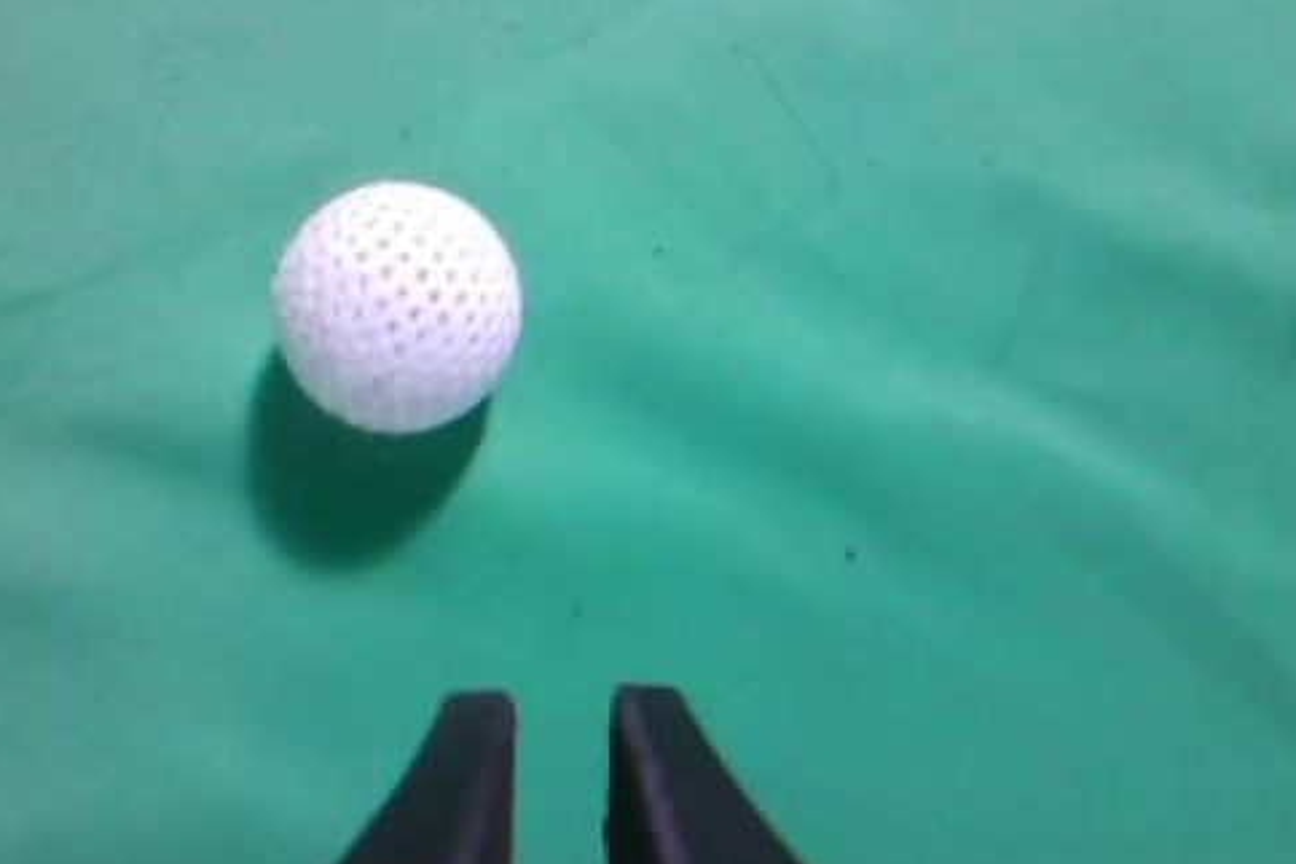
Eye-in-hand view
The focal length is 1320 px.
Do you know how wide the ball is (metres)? Approx. 0.038 metres.
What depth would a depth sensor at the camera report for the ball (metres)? Approx. 0.198 metres.
